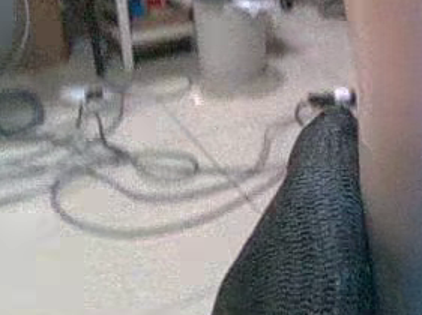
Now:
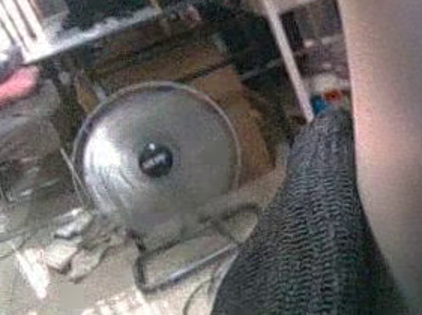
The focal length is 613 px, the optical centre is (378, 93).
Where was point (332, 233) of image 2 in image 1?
on the gripper
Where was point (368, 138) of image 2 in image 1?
moved
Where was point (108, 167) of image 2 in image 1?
out of view
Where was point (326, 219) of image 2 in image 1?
on the gripper
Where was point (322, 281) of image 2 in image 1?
on the gripper
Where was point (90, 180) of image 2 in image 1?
out of view
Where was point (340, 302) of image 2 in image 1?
on the gripper
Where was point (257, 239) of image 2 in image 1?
on the gripper
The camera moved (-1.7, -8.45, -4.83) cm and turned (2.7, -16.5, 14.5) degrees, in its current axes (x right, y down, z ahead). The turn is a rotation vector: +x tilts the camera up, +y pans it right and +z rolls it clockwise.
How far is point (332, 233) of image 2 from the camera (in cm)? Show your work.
Match in image 1: it moves with the camera, so can't triangulate
Estimated depth ≈ 6.5 cm
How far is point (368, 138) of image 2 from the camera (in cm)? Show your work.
Match in image 1: it moved, so can't triangulate
Estimated depth ≈ 6.5 cm
